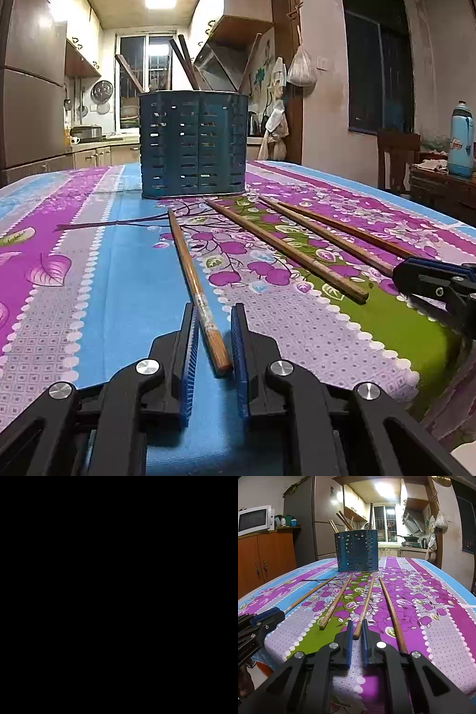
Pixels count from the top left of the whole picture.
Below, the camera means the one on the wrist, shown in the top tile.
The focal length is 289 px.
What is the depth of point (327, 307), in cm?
14.5
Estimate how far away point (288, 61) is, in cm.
148.4
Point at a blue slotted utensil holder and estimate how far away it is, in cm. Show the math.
Position in the image: (193, 144)
Endpoints: (139, 145), (247, 143)
Span in the image = √((247 − 139)² + (145 − 143)²) = 108 px
Real span ≈ 14.4 cm
Distance = focal length × real span / span in the image = 289 × 14.4 / 108 = 38.5 cm
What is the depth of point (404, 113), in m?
1.814
